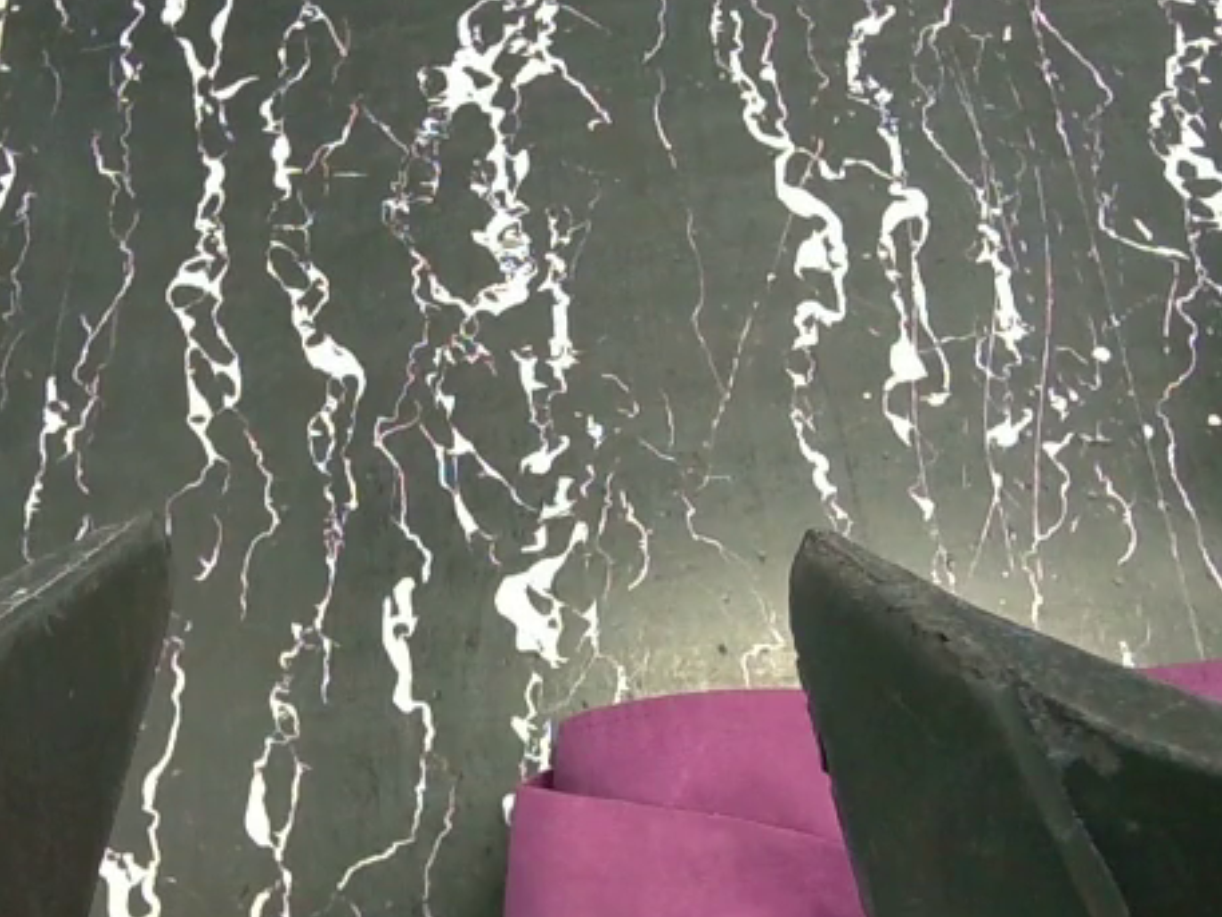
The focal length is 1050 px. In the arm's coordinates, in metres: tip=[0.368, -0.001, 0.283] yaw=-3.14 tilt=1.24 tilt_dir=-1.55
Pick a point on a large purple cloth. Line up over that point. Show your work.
Large purple cloth: pixel (680, 891)
Going straight down, the gripper lands at: (527, 724)
Offset right in the image ≈ 0.047 m
Offset up in the image ≈ -0.054 m
Image right, in the arm's axes = (cos(yaw), sin(yaw)) = (cos(-3.14), sin(-3.14)) = (-1.000, -0.002)
Image up, in the arm's axes = (-sin(yaw), cos(yaw)) = (0.002, -1.000)
Move = offset right * image right + offset up * image up = 0.047 * (-1.000, -0.002) + (-0.054) * (0.002, -1.000) = (-0.047, 0.054) m
New position = tip + move = (0.368, -0.001) + (-0.047, 0.054) = (0.321, 0.053) m
Length of the move = sqrt((-0.047)^2 + 0.054^2) = 0.072 m
Lined up to begin with (within 0.02 m)? 0.072 >= 0.02, so no
